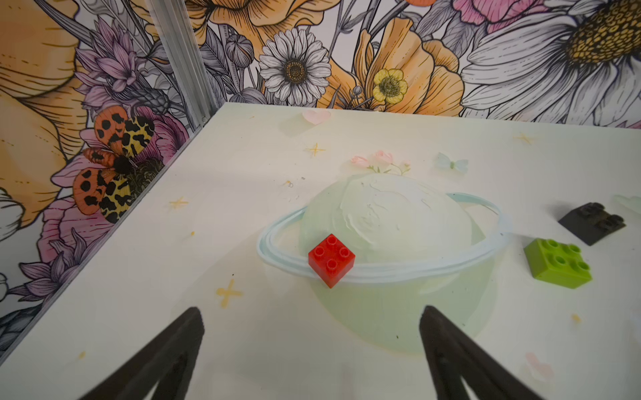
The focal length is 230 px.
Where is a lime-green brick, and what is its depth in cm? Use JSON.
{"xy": [555, 260], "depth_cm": 19.5}
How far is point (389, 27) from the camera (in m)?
0.331
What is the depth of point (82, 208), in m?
0.253
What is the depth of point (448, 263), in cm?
21.8
